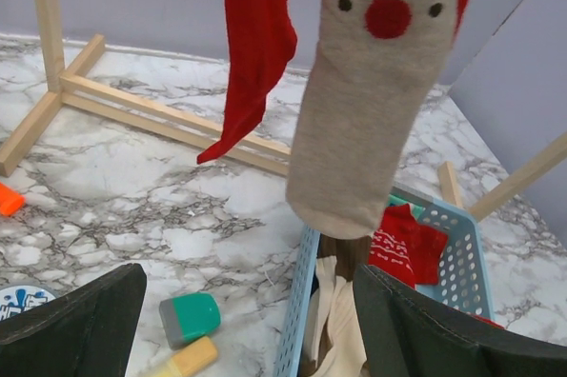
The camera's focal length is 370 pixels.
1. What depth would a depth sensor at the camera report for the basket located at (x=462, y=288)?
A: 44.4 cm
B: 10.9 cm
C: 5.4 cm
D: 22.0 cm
A
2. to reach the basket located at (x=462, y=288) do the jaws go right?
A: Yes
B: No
A
